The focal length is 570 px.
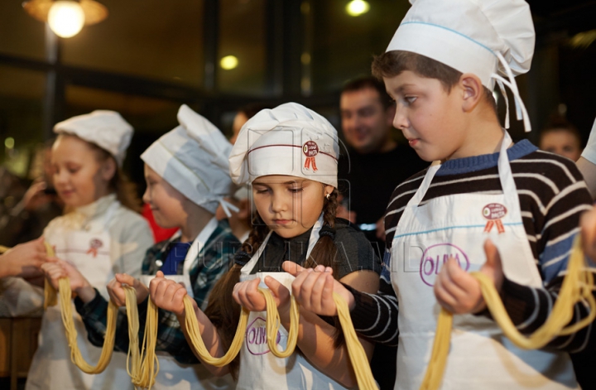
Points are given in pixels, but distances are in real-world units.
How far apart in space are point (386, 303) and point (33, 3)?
271cm

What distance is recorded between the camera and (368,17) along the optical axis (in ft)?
13.0

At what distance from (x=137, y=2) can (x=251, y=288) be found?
343cm

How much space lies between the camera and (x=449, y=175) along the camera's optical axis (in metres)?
1.33

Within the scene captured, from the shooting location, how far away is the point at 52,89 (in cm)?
377

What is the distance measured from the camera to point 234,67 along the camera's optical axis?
4.51 m

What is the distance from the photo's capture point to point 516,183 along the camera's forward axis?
47.3 inches

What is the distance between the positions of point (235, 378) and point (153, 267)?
0.57 metres

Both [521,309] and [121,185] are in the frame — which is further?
[121,185]

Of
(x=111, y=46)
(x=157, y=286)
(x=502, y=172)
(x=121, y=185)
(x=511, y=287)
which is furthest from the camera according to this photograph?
(x=111, y=46)

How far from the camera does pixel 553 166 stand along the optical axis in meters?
1.18

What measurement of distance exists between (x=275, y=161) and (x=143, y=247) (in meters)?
0.98

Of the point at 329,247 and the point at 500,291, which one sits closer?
the point at 500,291

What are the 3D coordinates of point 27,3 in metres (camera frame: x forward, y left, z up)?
(3.10, 1.46, 1.03)

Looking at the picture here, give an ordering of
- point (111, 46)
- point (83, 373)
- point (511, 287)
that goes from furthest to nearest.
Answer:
point (111, 46) > point (83, 373) > point (511, 287)

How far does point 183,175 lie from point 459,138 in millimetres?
1106

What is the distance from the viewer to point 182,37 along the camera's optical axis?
4.38m

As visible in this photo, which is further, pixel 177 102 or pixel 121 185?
pixel 177 102

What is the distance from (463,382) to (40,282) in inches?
64.7

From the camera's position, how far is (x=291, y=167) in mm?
1574

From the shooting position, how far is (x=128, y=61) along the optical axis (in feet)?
13.5

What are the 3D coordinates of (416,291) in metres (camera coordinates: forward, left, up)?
(1.29, -0.27, -0.22)

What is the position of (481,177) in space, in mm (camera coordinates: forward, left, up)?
(1269, -405, 38)
